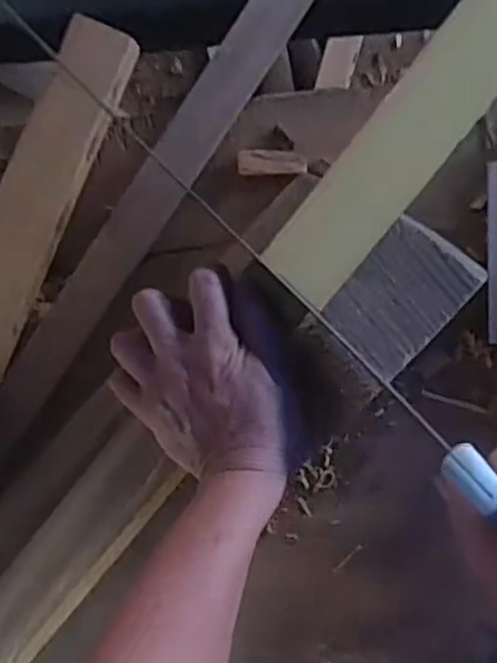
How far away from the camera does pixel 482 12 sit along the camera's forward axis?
15.76 inches

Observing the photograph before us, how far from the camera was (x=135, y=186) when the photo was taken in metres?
0.537

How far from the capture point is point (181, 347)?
40.5 centimetres

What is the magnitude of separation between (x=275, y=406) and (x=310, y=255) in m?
0.093

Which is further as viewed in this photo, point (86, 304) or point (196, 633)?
point (86, 304)

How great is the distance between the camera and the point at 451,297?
412 mm

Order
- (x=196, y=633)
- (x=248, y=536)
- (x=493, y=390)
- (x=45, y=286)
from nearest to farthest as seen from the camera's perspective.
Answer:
(x=196, y=633), (x=248, y=536), (x=493, y=390), (x=45, y=286)

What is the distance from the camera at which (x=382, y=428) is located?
0.500 metres

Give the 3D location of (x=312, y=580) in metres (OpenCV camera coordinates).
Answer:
(0.048, 0.190, 0.518)

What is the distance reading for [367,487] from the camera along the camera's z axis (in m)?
0.507

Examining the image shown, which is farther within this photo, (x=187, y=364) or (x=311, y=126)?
(x=311, y=126)

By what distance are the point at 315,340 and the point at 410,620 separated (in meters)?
0.231

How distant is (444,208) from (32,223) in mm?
288

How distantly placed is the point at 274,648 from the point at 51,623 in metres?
0.167

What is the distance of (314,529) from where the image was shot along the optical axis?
518mm

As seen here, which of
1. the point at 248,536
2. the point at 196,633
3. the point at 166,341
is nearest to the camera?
the point at 196,633

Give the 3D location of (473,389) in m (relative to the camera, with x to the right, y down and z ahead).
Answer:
(0.162, 0.041, 0.491)

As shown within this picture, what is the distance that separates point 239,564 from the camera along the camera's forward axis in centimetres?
35.9

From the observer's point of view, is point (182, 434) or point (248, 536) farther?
point (182, 434)

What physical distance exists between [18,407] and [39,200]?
0.483ft

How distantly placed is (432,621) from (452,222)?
0.953ft

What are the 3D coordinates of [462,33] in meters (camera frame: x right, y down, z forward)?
(0.117, -0.158, 0.403)

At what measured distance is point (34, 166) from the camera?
54.8 cm
